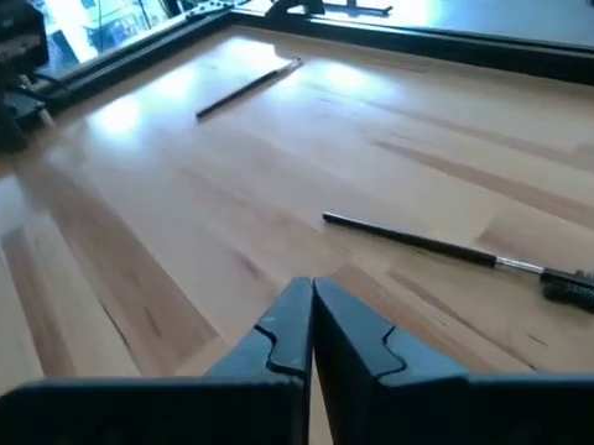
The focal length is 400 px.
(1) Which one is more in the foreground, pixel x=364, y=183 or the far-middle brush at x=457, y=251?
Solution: The far-middle brush at x=457, y=251.
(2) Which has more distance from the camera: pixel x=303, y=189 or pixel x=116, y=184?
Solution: Pixel x=116, y=184.
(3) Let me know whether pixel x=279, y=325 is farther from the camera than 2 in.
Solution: Yes.
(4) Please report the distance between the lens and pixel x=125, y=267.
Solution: Around 10.7 in.
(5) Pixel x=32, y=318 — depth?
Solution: Around 10.0 in.
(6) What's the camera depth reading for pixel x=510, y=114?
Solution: Around 12.0 in.
